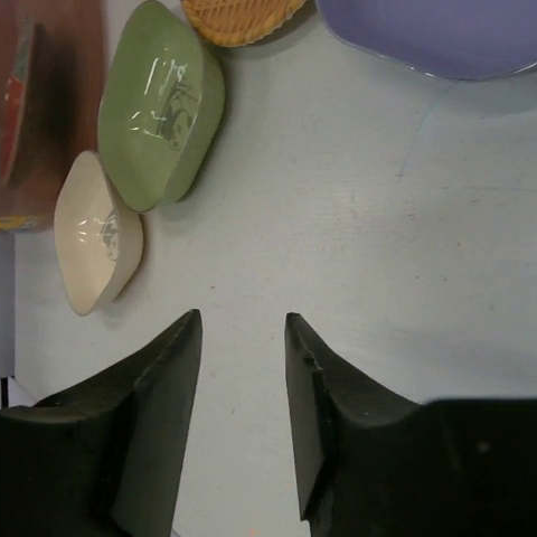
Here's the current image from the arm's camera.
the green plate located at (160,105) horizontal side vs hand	left
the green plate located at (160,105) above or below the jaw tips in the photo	above
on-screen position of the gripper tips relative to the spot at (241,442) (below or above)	above
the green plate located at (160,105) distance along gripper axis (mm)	274
